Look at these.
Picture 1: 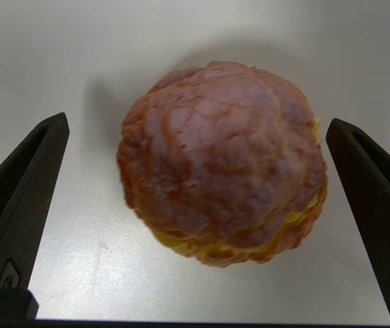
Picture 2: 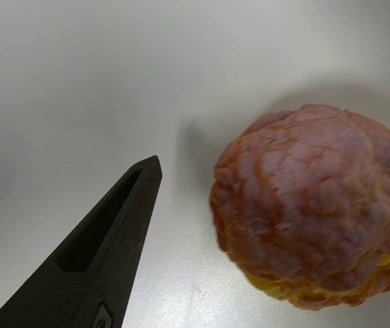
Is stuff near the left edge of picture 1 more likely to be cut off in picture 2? no
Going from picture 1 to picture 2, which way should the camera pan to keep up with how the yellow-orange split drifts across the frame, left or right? right
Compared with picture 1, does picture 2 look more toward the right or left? left
